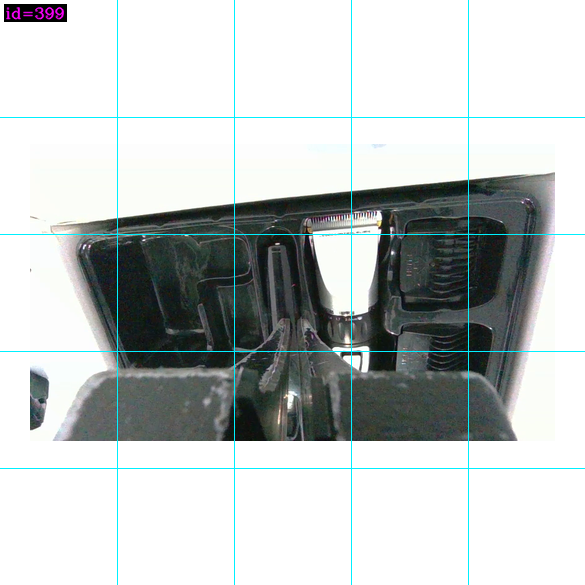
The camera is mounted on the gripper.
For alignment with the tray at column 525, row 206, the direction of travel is right.
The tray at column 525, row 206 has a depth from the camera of 0.125 m.
